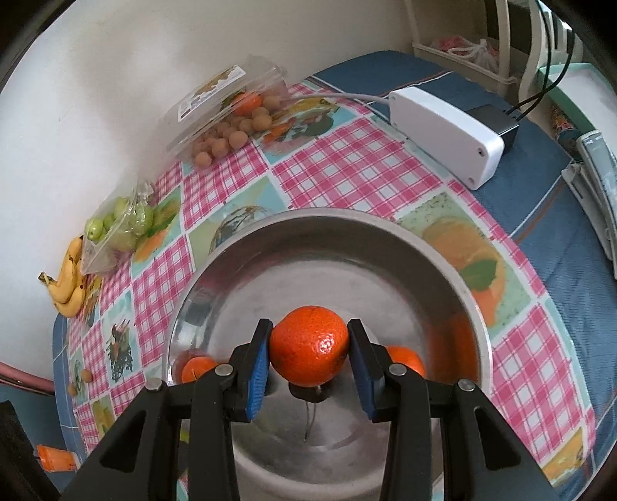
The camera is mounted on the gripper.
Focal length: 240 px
**Question:** depth of the spot at (267, 387)
**Answer:** 0.161 m

**Question:** Camera-to-spot at (407, 296) range?
**Answer:** 0.145 m

**Question:** Farther one, the spot at (104, 259) or the spot at (206, 285)?
**Answer:** The spot at (104, 259)

